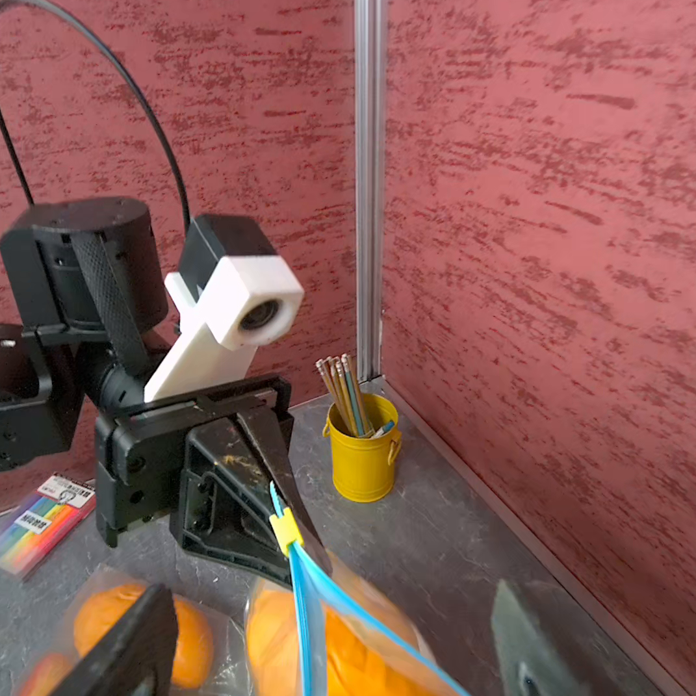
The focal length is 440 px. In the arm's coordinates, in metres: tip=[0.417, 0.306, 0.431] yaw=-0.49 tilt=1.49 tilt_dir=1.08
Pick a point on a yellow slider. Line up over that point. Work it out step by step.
Yellow slider: pixel (286, 527)
Going straight down, the gripper lands: below the image
Error right in the image: about -0.022 m
Error up in the image: about 0.063 m
Image right, in the arm's axes = (cos(yaw), sin(yaw)) = (cos(-0.49), sin(-0.49)) = (0.882, -0.471)
Image up, in the arm's axes = (-sin(yaw), cos(yaw)) = (0.471, 0.882)
Move = error right * image right + error up * image up = -0.022 * (0.882, -0.471) + 0.063 * (0.471, 0.882) = (0.010, 0.066) m
New position = tip + move = (0.417, 0.306) + (0.010, 0.066) = (0.427, 0.372) m
Distance to move = sqrt(0.010^2 + 0.066^2) = 0.067 m
Lined up already (within 0.02 m)? 0.067 >= 0.02, so no
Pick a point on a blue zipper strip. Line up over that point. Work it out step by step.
Blue zipper strip: pixel (305, 628)
Going straight down, the gripper lands: below the image
Error right in the image: about -0.013 m
Error up in the image: about 0.033 m
Image right, in the arm's axes = (cos(yaw), sin(yaw)) = (cos(-0.49), sin(-0.49)) = (0.882, -0.471)
Image up, in the arm's axes = (-sin(yaw), cos(yaw)) = (0.471, 0.882)
Move = error right * image right + error up * image up = -0.013 * (0.882, -0.471) + 0.033 * (0.471, 0.882) = (0.004, 0.035) m
New position = tip + move = (0.417, 0.306) + (0.004, 0.035) = (0.421, 0.341) m
Distance to move = sqrt(0.004^2 + 0.035^2) = 0.035 m
Lined up already (within 0.02 m)? 0.035 >= 0.02, so no
